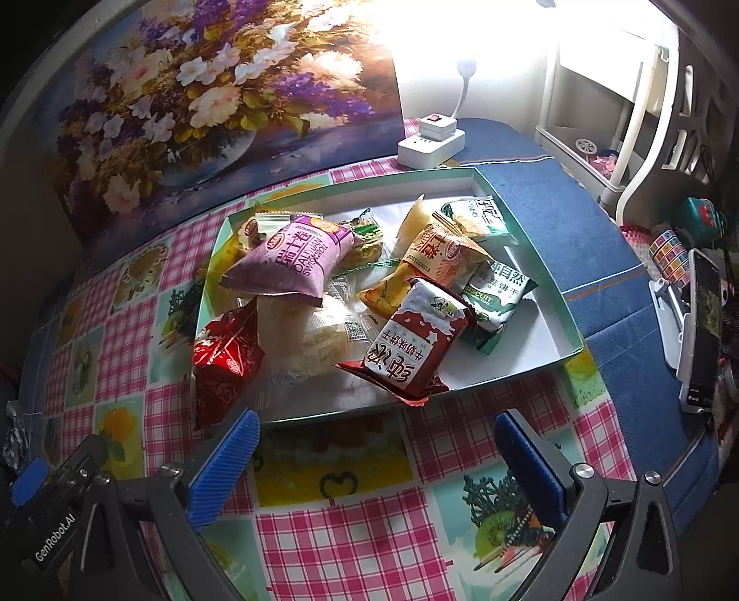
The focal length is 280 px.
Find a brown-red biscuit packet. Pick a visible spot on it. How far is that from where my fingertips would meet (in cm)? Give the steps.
Where the fingertips would meet: at (376, 403), depth ≈ 12.9 cm
Brown-red biscuit packet: at (417, 342), depth ≈ 16.1 cm
Ahead = object depth - fingertip depth = 16.1 - 12.9 = 3.2 cm
Right of the fingertips ≈ 2.4 cm
Down from the fingertips ≈ -2.6 cm
Distance = √(ahead² + right² + down²) = √(3.2² + 2.4² + (-2.6)²) = 4.8 cm
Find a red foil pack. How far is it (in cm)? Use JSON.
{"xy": [223, 357], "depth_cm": 14.2}
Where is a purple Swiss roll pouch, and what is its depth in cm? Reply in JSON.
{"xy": [290, 259], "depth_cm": 15.7}
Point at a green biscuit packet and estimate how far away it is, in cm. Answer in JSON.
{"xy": [499, 296], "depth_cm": 19.3}
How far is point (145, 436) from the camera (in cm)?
19.4
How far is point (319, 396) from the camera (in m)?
0.200
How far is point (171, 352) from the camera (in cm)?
23.5
